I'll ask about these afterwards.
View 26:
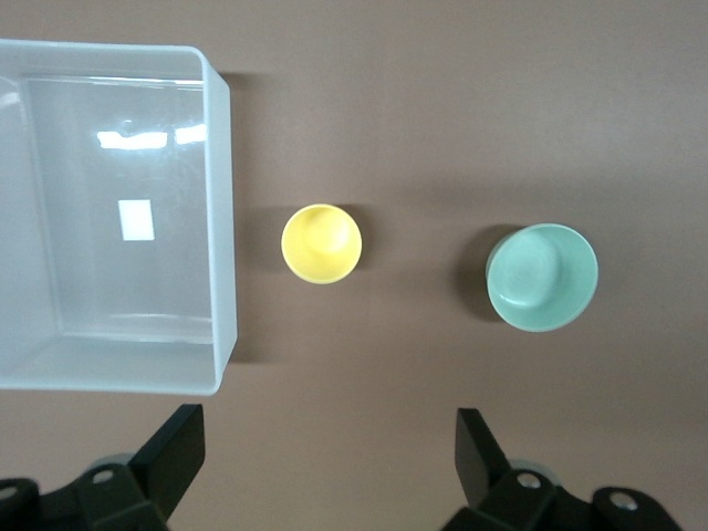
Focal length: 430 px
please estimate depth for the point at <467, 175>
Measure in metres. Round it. 0.48 metres
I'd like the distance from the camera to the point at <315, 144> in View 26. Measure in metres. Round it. 0.47 metres
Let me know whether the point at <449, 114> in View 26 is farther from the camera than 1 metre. no
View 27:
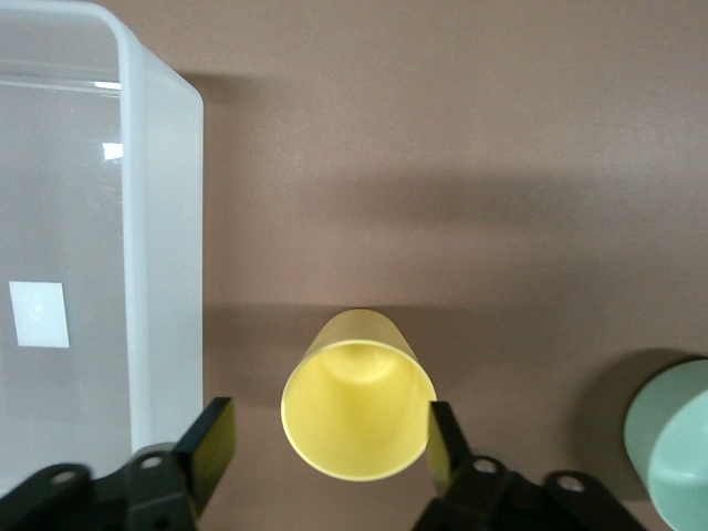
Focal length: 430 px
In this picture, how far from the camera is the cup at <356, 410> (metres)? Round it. 0.27 metres
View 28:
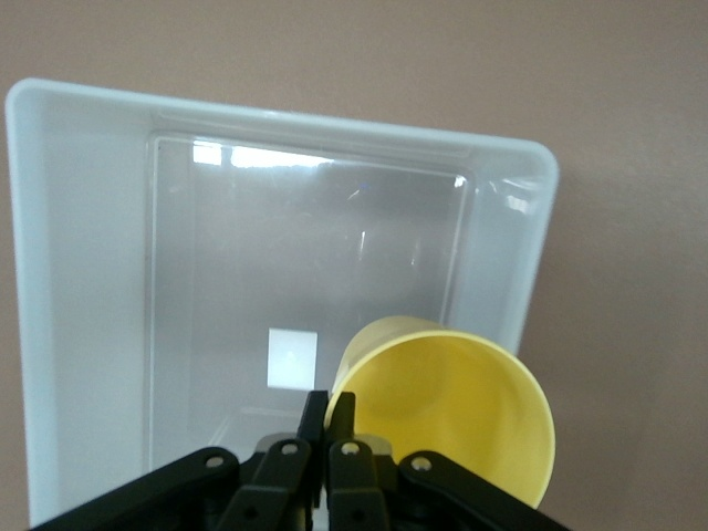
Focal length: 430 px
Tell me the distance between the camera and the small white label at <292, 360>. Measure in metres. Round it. 0.32 metres
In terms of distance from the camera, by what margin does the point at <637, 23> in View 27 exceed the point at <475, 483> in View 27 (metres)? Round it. 0.14 metres
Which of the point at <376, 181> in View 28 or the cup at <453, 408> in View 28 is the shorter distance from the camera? the cup at <453, 408> in View 28
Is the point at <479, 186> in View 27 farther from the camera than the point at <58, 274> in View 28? yes
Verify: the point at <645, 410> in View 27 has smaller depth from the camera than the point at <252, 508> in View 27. yes
